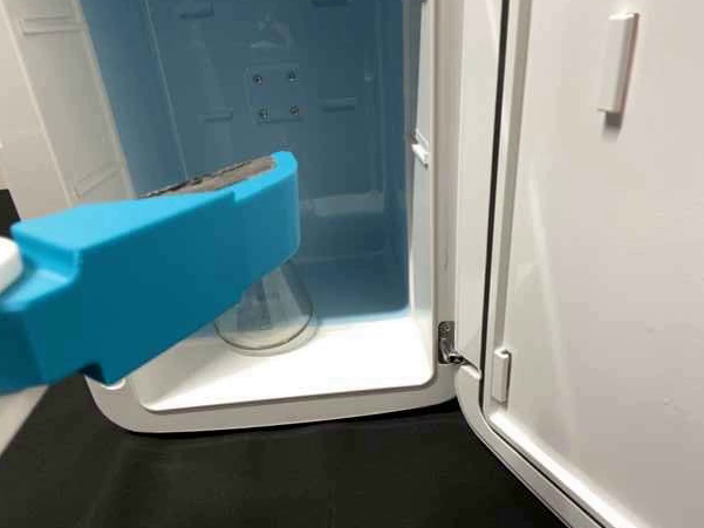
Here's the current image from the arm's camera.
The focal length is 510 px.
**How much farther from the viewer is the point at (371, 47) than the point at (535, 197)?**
8.1 in.

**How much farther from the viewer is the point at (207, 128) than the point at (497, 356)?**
6.9 in.

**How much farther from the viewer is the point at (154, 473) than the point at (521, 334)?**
2.7 in.

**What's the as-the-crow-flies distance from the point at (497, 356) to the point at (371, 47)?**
11.8 in.

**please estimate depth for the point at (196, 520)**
12.6 in.

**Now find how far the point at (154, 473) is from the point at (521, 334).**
10.4 in.

